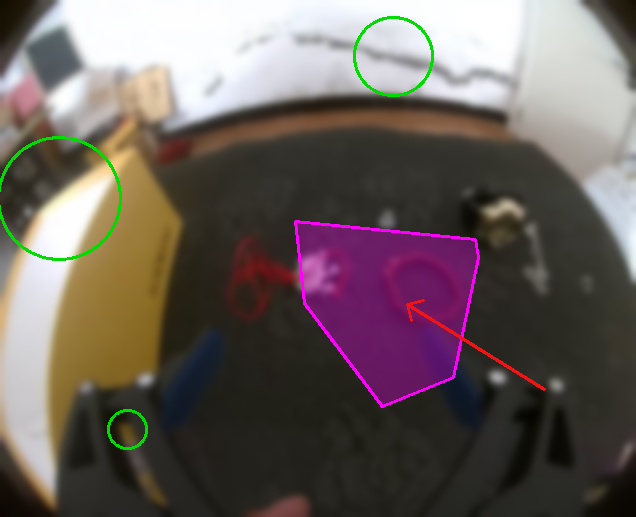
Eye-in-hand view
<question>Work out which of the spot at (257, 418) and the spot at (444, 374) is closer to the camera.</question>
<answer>The spot at (444, 374) is the nearer one.</answer>
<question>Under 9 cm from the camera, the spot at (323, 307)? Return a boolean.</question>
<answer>False</answer>
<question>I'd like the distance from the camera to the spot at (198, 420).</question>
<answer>About 13.3 cm from the camera.</answer>
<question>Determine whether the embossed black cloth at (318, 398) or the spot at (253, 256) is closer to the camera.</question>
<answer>The embossed black cloth at (318, 398) is nearer the lens.</answer>
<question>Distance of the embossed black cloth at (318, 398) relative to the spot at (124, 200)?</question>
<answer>They're about 20.6 cm apart.</answer>
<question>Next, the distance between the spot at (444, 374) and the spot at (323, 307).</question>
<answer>Looks like 10.9 cm.</answer>
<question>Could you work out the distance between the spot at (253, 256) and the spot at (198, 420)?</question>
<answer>Around 14.5 cm.</answer>
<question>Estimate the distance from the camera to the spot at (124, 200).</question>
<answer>Estimated at 14.4 cm.</answer>
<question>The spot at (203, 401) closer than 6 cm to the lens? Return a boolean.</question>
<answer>False</answer>
